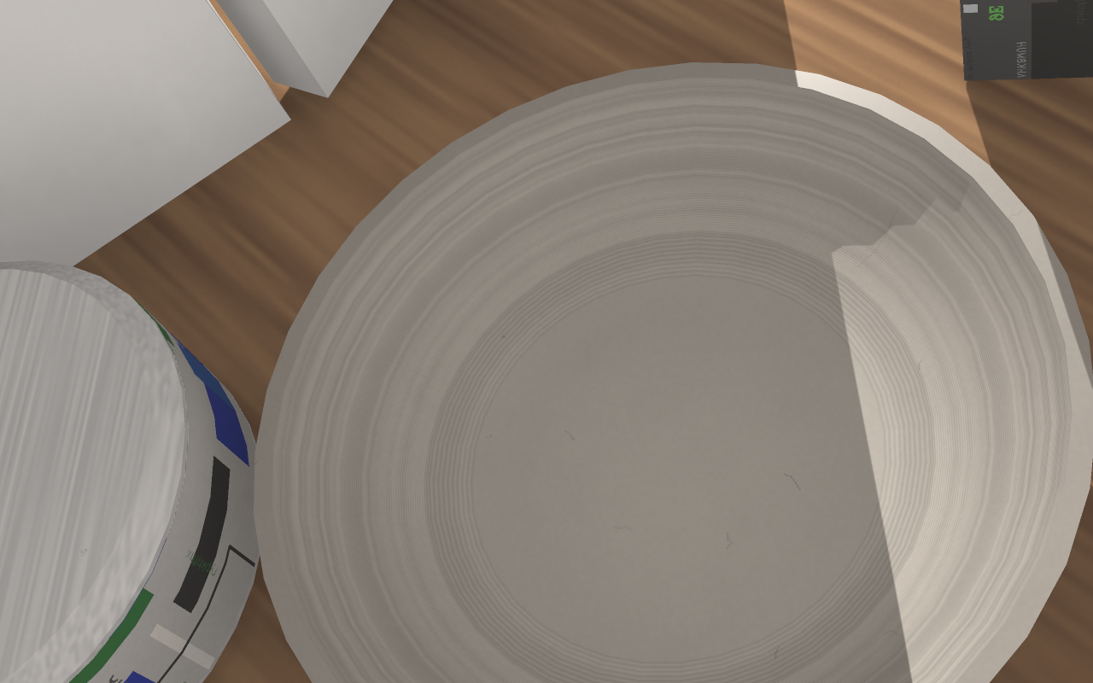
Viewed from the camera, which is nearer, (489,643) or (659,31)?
(489,643)

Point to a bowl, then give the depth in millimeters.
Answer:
[680,401], 222 millimeters

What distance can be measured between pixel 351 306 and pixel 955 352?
9.4cm

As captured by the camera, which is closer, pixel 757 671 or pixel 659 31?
pixel 757 671

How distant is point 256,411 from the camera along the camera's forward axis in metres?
0.25

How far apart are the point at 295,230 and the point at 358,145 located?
21mm

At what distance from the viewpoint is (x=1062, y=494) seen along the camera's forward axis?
17.8 centimetres

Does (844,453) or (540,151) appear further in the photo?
(540,151)

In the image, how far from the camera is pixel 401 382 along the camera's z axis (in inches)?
9.10

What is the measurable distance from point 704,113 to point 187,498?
100 mm

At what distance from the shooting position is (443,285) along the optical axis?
0.773ft

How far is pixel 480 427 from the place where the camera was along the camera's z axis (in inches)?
9.06

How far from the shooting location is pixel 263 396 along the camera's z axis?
25.1cm

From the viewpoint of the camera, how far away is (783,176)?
227mm

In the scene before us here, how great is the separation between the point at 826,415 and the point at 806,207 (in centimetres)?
3.4

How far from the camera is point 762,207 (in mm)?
229

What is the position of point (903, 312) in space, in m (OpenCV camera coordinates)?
(0.054, -0.004, 0.215)

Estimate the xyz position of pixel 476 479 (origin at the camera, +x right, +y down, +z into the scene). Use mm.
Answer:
(-11, 22, 226)
